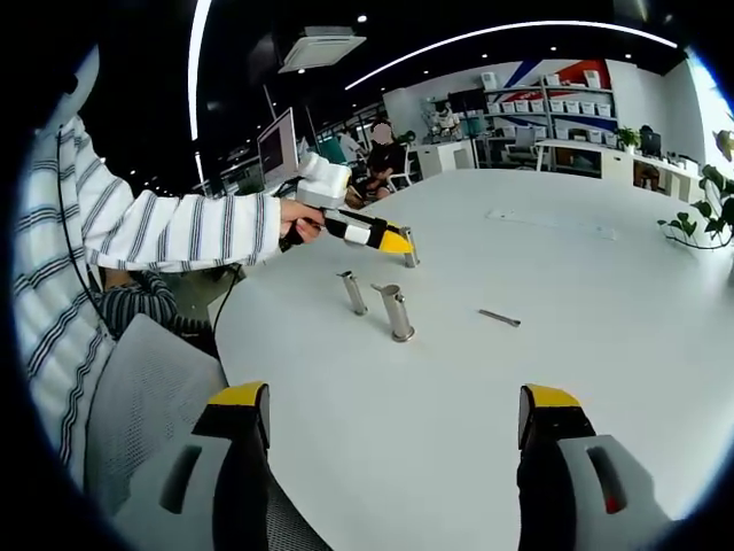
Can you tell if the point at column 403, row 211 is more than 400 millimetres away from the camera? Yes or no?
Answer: Yes.
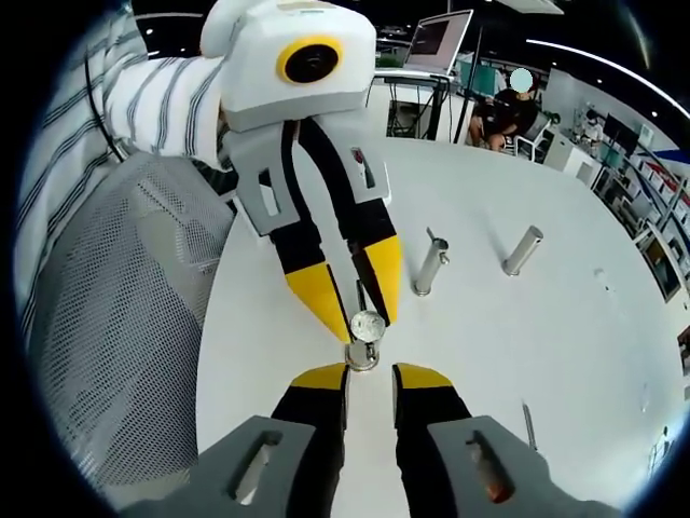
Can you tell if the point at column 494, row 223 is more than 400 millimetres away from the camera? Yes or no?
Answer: No.
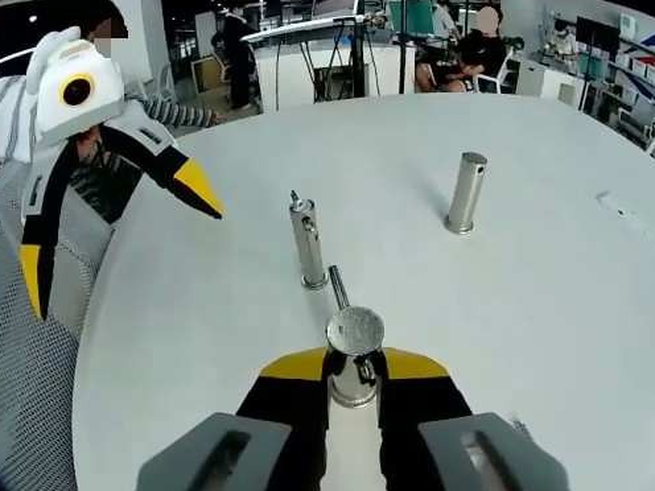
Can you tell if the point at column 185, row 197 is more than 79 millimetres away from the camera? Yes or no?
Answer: Yes.
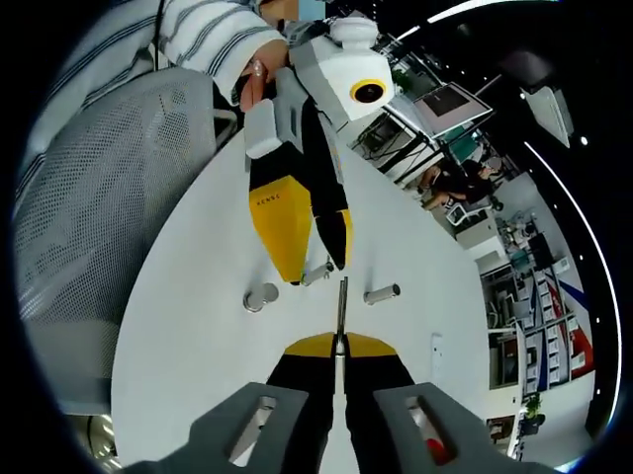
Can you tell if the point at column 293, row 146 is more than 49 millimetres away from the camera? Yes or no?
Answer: Yes.
